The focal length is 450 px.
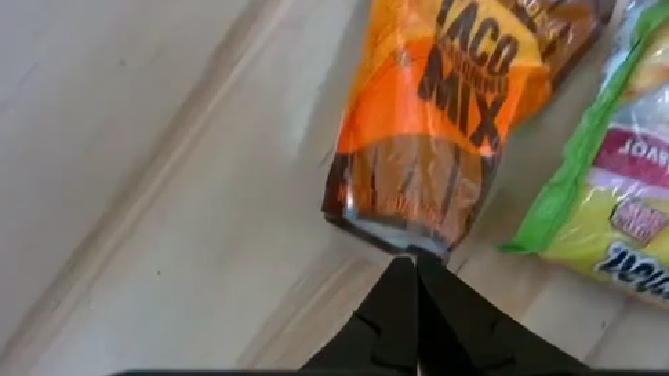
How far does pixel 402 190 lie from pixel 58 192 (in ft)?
0.293

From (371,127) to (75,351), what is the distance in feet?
0.340

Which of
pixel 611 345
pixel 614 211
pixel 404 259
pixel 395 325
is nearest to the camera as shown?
pixel 395 325

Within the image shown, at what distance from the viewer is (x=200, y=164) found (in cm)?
13.0

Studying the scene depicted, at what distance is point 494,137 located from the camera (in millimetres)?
124

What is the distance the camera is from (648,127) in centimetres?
13.0

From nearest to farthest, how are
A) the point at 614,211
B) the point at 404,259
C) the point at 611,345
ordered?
the point at 404,259 < the point at 614,211 < the point at 611,345

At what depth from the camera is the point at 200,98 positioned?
0.418ft

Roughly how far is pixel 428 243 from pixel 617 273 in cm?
7.7

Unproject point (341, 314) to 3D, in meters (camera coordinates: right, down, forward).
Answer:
(0.003, 0.042, 0.149)

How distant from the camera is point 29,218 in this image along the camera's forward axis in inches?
4.79

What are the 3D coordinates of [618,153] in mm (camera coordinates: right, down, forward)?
(89, -11, 132)

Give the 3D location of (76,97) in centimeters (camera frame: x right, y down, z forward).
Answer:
(-6.6, -2.3, 12.0)

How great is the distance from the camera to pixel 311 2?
0.428 ft

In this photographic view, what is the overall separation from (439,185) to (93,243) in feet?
0.309

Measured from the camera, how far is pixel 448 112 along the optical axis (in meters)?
0.117

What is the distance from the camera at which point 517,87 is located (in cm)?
13.7

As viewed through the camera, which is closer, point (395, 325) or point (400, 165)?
point (395, 325)

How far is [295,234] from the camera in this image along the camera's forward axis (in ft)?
0.461

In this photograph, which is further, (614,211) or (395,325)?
(614,211)

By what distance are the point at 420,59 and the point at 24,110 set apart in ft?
0.330

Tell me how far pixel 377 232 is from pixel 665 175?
95 mm
